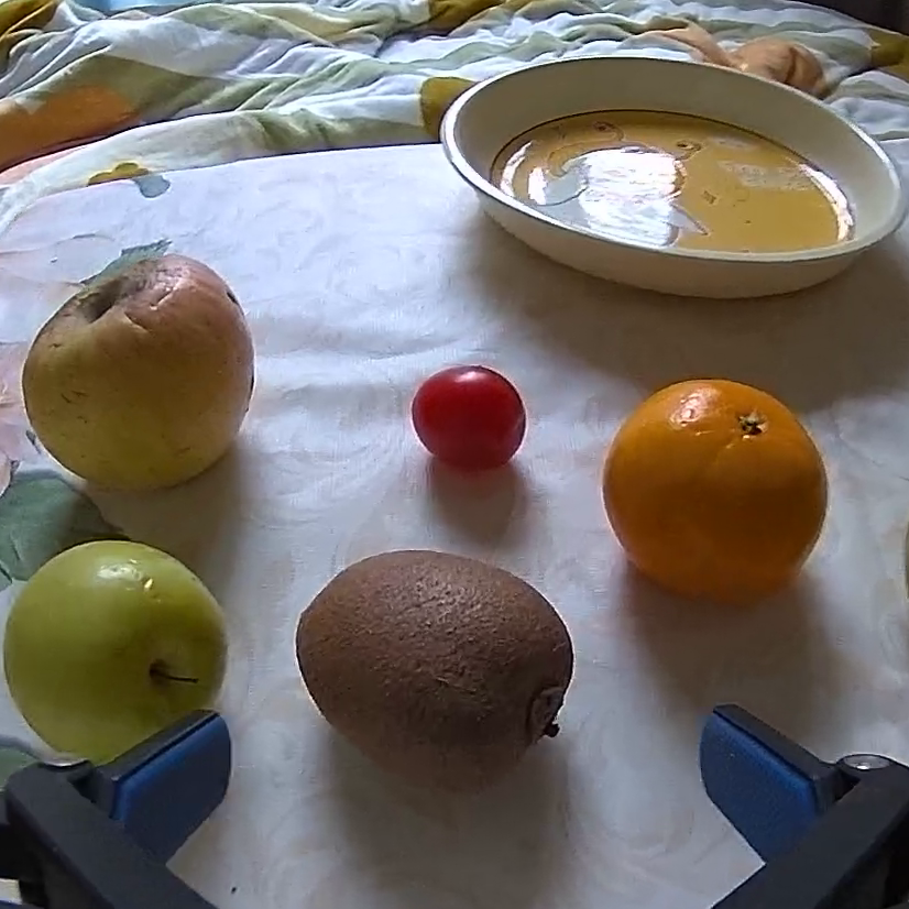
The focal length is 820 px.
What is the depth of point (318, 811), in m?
0.18
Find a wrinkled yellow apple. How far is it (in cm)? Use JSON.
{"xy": [137, 371], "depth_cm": 19.8}
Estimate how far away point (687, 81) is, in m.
0.36
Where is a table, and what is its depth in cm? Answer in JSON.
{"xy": [357, 239], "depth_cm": 31.8}
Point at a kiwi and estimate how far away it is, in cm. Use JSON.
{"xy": [434, 668], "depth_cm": 15.9}
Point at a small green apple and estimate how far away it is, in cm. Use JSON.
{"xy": [115, 652], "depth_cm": 16.2}
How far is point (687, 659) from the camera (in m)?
0.20
